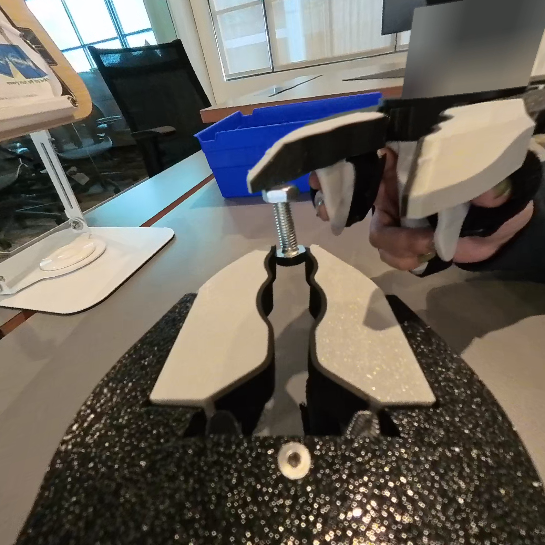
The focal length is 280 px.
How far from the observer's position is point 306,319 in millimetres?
225

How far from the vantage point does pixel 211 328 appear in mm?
84

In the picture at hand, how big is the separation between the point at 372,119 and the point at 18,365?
0.32m

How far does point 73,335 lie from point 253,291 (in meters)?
0.24

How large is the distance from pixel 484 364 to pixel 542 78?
10.182 feet

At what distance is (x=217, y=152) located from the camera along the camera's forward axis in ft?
1.37

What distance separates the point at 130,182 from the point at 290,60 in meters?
2.53

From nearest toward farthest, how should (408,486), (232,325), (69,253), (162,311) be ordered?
1. (408,486)
2. (232,325)
3. (162,311)
4. (69,253)

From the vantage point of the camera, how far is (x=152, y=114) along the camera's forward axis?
4.281ft

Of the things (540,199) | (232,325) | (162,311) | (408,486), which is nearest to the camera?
(408,486)

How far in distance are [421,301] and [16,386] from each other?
0.32 m

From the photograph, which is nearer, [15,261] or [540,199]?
[540,199]

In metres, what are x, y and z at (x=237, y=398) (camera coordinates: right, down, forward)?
(-0.008, 0.030, 0.068)

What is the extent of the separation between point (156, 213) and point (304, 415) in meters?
0.42

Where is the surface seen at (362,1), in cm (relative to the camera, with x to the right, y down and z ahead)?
(101.3, -298.8, 293.9)

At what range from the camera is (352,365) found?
0.07 meters

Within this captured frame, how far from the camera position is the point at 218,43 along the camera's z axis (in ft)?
12.07

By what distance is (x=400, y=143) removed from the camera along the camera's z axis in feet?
0.50

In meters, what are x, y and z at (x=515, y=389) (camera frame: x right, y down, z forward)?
(0.141, 0.068, 0.152)

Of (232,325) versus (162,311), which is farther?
(162,311)

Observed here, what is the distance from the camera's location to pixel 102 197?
296.1cm

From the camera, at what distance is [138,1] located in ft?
11.77
